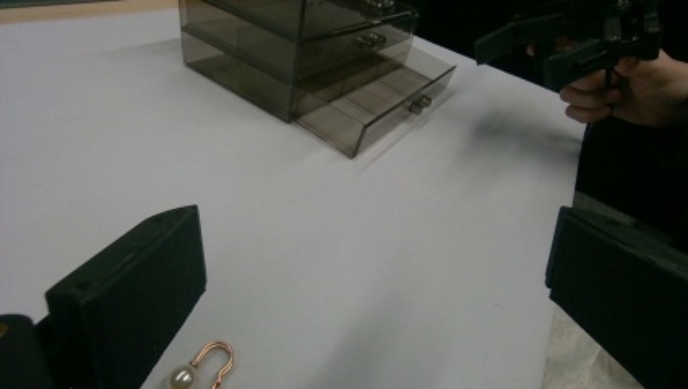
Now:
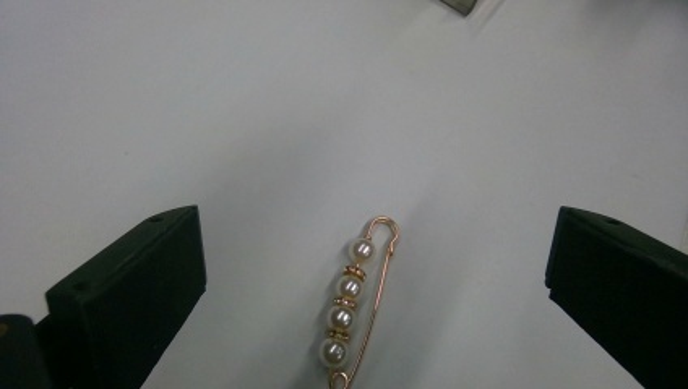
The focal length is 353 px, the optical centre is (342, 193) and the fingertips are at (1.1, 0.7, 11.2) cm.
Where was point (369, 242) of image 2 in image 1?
[192, 369]
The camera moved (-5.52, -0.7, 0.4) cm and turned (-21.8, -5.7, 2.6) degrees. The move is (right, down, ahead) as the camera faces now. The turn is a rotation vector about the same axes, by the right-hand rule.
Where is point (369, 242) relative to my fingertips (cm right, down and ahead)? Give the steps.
Match in image 1: (192, 369)
Lens distortion: small
Without the rotation = (192, 369) rotated by (21.8, 5.7, -2.6) degrees = (249, 224)
Shift in x = 249 - 369 = -120 px
Pixels from centre = 249 - 342 = -93 px
Depth = (focal length * move right - pixels from centre * move ahead) / shift = (353 * (-5.52) - (-93) * 0.4) / (-120) = (-1948.56 - (-37.2)) / (-120) = -1911.36 / (-120) = 15.9 cm
Right of the camera = (x - centre x) * depth / focal length = (369 - 342) * 15.9 / 353 = 1.2 cm
Down from the camera = (y - centre y) * depth / focal length = (242 - 193) * 15.9 / 353 = 2.2 cm
From the fingertips = (right, down, depth) - fingertips = (1.2, 2.2, 15.9) - (1.1, 0.7, 11.2) = (0.1, 1.5, 4.7) cm
Between the fingers? no
